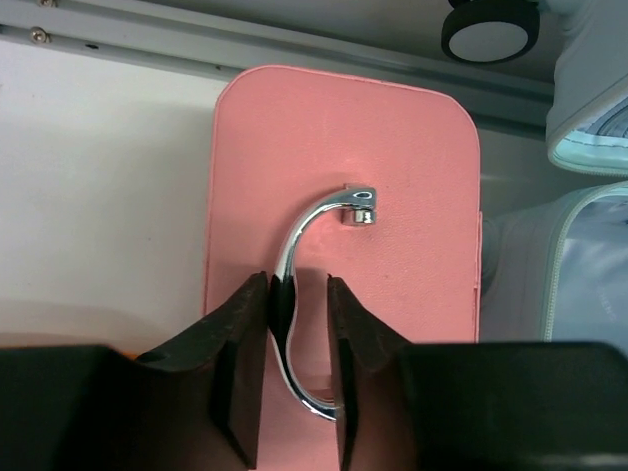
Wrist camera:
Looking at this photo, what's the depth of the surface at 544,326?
It's about 19.3 centimeters away.
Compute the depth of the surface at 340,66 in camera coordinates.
32.0 centimeters, roughly.
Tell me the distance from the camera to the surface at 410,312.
16.2 centimeters from the camera.
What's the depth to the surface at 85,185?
29.1 centimeters, roughly.
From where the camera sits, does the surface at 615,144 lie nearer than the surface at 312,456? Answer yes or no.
no
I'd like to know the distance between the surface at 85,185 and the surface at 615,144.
35.0 centimeters
